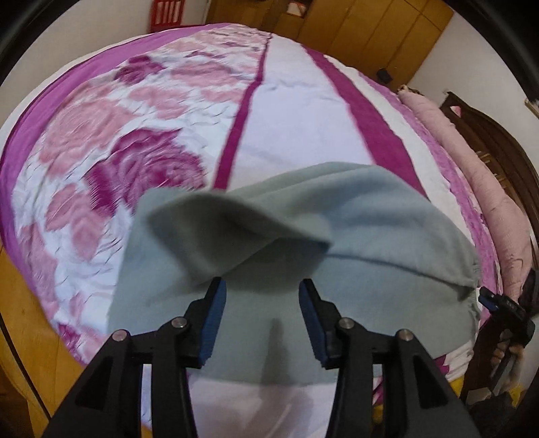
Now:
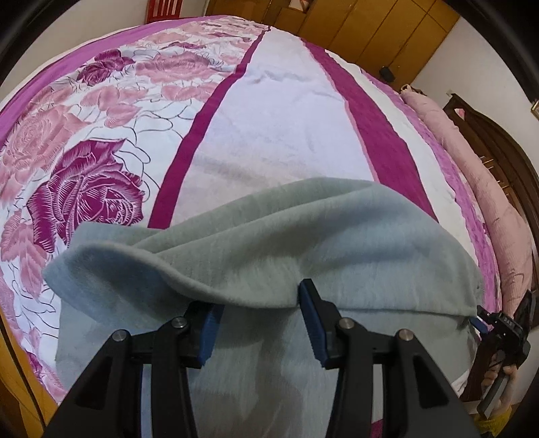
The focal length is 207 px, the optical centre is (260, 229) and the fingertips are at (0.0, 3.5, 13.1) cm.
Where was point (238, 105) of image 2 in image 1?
[264, 108]
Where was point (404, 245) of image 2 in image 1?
[401, 212]
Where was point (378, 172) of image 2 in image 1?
[378, 163]
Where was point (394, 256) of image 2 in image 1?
[396, 222]
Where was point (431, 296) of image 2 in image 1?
[430, 262]
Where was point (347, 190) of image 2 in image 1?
[357, 167]
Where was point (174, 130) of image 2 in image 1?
[222, 124]
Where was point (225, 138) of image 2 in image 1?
[260, 132]
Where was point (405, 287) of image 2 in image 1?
[406, 249]
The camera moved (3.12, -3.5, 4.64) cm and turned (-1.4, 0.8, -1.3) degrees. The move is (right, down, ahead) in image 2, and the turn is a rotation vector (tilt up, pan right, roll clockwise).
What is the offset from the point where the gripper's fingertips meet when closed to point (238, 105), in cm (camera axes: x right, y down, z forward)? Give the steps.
In image 1: (264, 108)
Lens distortion: too large to triangulate
Estimated depth ≈ 19.9 cm
Right of the camera ≈ -2.5 cm
Down from the camera ≈ -13.8 cm
From the fingertips = (right, down, depth) - fingertips = (-2.5, -13.8, 19.9) - (0.0, 3.5, 13.1) = (-2.5, -17.3, 6.8) cm
Between the fingers? no
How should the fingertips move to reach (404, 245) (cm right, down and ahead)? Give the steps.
In image 1: (401, 212)
Lens distortion: too large to triangulate
Estimated depth ≈ 15.2 cm
Right of the camera ≈ 12.9 cm
Down from the camera ≈ 1.4 cm
From the fingertips = (right, down, depth) - fingertips = (12.9, 1.4, 15.2) - (0.0, 3.5, 13.1) = (12.9, -2.1, 2.1) cm
Between the fingers? no
